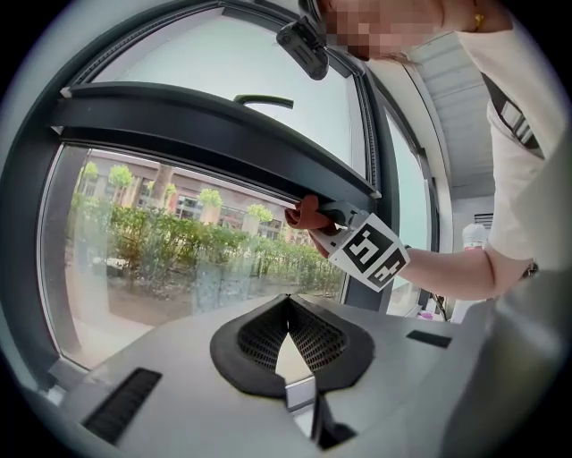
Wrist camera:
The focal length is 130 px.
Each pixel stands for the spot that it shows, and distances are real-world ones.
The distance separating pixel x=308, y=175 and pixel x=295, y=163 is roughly 3.4 cm.
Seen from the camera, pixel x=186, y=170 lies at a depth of 22.2 cm.
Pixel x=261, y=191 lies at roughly 28.6 cm from the camera.
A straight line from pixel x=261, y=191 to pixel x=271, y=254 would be 14.3 cm long.
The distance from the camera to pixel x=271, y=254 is 30.7 cm.
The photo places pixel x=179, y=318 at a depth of 21.3 cm.
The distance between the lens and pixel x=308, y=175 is 23.9 cm.
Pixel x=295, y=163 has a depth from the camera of 22.4 cm.
